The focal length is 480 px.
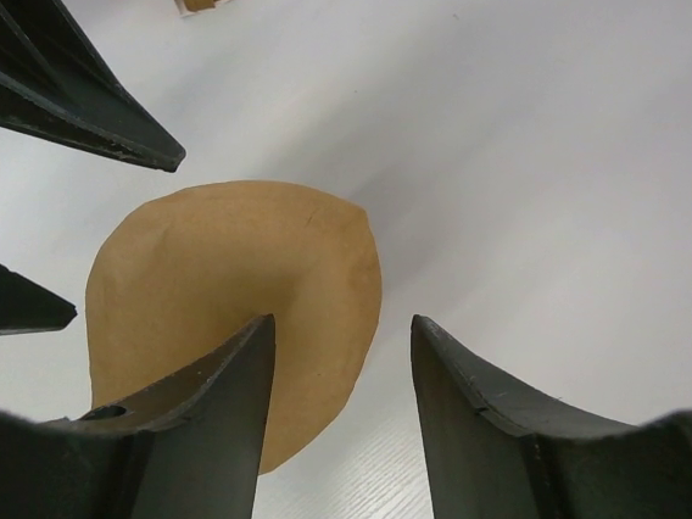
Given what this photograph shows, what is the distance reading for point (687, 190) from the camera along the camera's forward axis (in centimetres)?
38.7

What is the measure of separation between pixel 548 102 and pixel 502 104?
39mm

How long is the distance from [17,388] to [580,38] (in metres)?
0.550

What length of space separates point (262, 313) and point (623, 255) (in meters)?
0.332

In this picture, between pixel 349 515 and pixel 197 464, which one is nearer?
pixel 197 464

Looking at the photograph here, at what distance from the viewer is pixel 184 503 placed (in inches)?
2.67

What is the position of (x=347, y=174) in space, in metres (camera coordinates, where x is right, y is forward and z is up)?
(0.001, 0.395, 0.069)

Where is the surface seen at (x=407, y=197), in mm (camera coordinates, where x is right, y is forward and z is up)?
(50, 389, 50)

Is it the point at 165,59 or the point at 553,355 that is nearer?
the point at 553,355

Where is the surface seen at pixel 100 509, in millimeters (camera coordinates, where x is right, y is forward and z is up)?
(-27, 50, -27)

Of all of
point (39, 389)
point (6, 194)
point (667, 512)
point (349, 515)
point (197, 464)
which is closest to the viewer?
point (667, 512)

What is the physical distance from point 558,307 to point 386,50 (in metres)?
0.259

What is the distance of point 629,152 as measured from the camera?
394 mm

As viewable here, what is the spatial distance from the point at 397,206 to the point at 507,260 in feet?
0.318

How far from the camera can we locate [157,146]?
14.8 cm

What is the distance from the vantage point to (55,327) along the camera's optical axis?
0.630ft

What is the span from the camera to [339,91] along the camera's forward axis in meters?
0.410

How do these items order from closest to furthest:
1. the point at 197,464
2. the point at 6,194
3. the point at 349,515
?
the point at 197,464 → the point at 349,515 → the point at 6,194

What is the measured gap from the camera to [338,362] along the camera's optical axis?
163mm

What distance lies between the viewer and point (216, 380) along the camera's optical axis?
91 mm

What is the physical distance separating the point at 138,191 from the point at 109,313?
277mm

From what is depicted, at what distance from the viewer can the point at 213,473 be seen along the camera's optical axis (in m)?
0.080

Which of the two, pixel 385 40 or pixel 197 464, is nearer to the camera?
pixel 197 464
